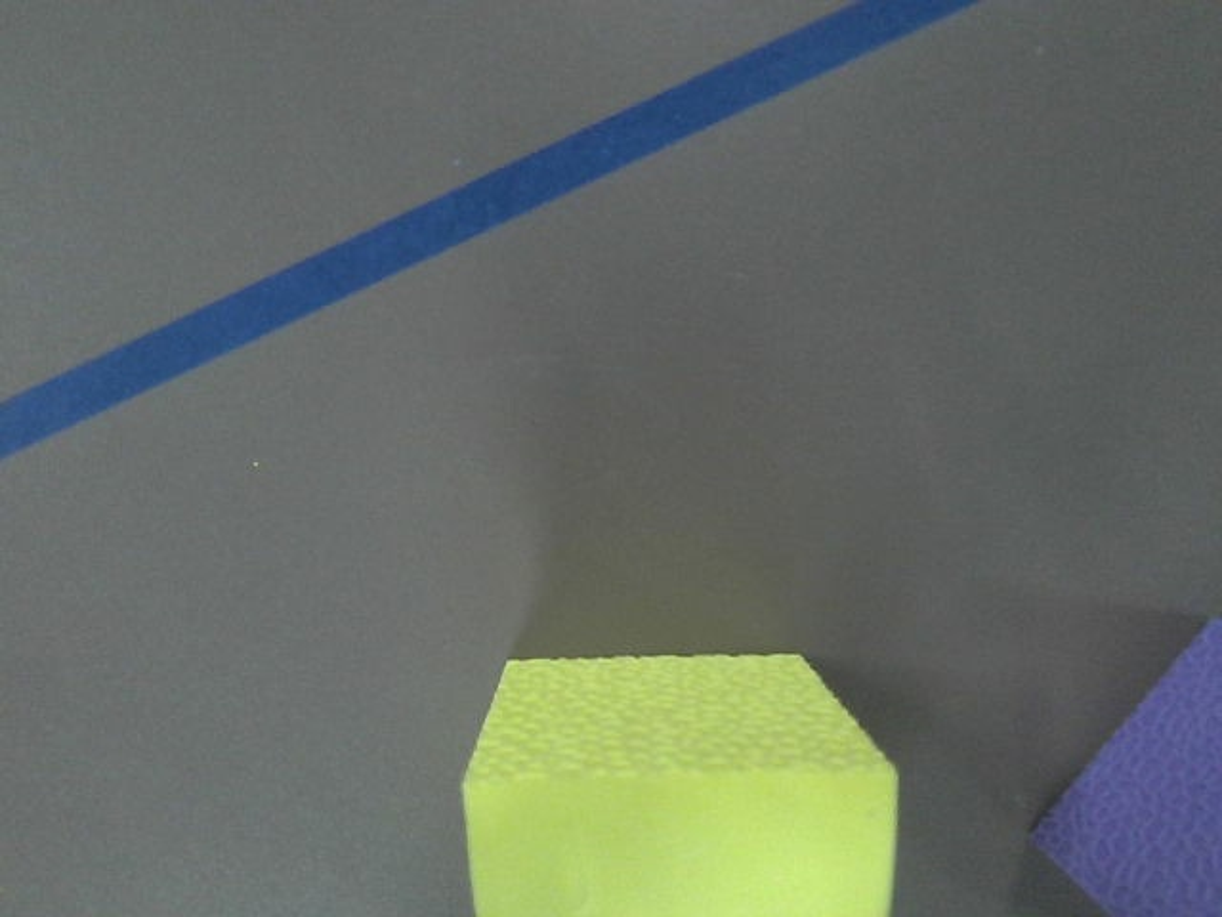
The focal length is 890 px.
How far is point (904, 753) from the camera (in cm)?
19.1
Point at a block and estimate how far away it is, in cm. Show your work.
Pixel: (638, 784)
Edges: (463, 786), (896, 786)
Size in the image = 896 - 463 = 433 px
Actual size ≈ 6.0 cm
Depth = focal length · actual size / size in the image = 890 · 6.0 / 433 = 12.3 cm
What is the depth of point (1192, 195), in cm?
18.5
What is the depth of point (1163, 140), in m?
0.184
